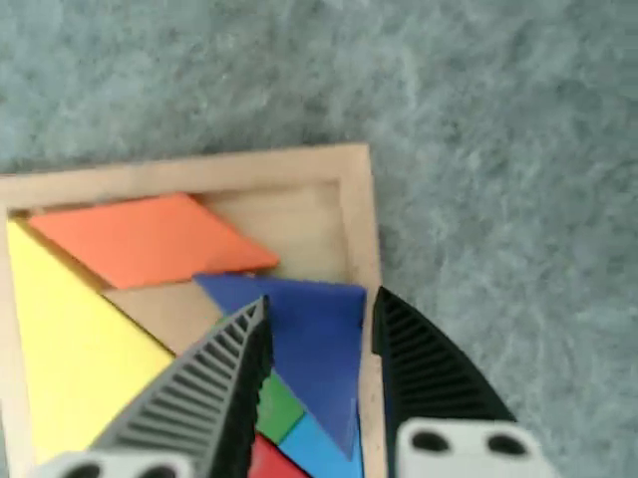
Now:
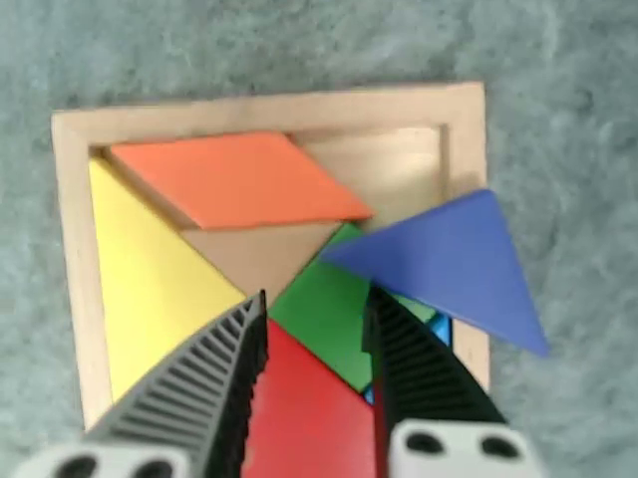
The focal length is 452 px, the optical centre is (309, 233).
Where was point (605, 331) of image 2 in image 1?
[500, 347]
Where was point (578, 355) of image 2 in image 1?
hidden
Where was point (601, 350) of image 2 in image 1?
[499, 366]
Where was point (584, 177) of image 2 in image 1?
[459, 202]
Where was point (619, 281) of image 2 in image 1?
[506, 298]
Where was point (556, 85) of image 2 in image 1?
[422, 119]
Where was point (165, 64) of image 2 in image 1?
[63, 128]
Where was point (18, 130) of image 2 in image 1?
out of view
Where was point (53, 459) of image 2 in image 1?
on the gripper
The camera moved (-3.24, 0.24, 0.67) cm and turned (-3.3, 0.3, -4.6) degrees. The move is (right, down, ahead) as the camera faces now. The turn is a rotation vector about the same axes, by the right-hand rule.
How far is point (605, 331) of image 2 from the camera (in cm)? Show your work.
In image 1: (500, 347)
Lens distortion: small
With the camera's turn undone = (500, 347) rotated by (3.3, -0.3, 4.6) degrees = (486, 334)
Shift in x = 486 - 605 = -119 px
Pixels from centre = 486 - 309 = 177 px
Depth = (focal length × move right - pixels from centre × move ahead) / shift = (452 × (-3.24) - 177 × 0.67) / (-119) = (-1464.48 - 118.59) / (-119) = -1583.07 / (-119) = 13.3 cm
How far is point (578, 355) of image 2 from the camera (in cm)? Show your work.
In image 1: hidden, so can't triangulate
Depth ≈ 13.4 cm
